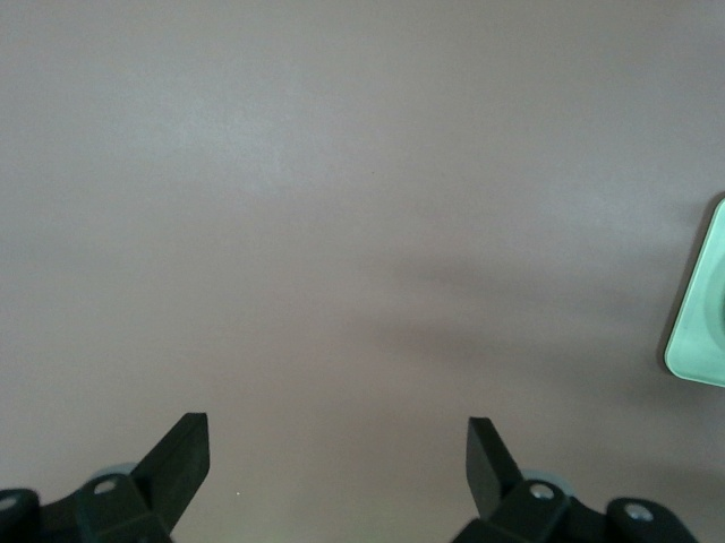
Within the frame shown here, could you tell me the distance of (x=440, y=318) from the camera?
0.61m

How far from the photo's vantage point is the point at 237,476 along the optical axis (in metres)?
0.65

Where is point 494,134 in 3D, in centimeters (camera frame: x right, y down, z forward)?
(16.7, -18.6, 57.0)

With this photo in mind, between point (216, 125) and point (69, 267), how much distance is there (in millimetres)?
286

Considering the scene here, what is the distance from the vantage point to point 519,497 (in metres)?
0.11

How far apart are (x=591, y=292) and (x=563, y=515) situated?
573mm

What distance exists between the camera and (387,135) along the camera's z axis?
57.1cm

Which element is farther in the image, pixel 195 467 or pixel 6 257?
pixel 6 257

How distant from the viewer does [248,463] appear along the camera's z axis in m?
0.65

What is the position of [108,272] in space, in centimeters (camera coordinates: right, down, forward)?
(-35.7, -0.6, 60.3)

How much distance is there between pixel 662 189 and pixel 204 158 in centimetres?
60.9

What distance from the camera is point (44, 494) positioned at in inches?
25.97

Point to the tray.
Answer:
(701,306)

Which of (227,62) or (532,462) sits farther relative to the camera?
(532,462)

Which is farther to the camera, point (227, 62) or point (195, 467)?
point (227, 62)

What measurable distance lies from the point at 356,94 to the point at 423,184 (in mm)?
145

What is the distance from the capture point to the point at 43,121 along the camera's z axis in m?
0.57

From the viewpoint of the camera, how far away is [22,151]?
57.6 cm
